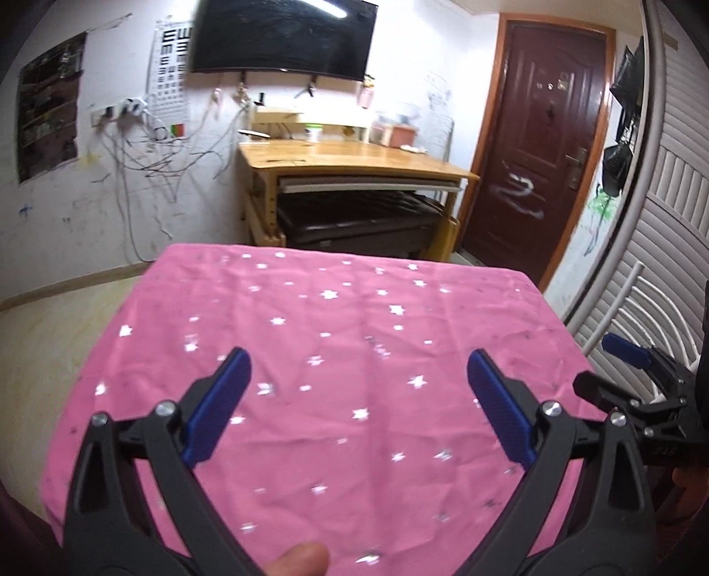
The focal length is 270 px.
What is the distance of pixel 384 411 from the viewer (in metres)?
0.20

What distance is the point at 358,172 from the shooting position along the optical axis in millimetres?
1014

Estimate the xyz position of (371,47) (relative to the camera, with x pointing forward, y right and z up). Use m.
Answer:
(1.168, 0.073, 1.360)

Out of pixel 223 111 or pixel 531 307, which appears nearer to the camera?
pixel 531 307

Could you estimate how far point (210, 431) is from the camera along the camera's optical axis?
2.67 inches

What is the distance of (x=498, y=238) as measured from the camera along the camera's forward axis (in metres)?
1.83

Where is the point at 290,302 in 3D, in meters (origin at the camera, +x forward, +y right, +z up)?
(0.283, -0.072, -0.024)

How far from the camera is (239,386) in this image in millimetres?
96

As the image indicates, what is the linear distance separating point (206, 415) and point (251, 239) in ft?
5.01

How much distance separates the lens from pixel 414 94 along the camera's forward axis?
1548mm

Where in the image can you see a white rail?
(642,283)

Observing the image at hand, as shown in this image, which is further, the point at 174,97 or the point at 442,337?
the point at 174,97

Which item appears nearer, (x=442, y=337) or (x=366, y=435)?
(x=366, y=435)

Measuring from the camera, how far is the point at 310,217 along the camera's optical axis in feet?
3.75

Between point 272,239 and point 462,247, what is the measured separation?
5.502 feet

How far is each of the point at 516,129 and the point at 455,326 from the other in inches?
74.50

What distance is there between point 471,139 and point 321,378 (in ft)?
6.97

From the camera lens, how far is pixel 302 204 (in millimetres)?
1243
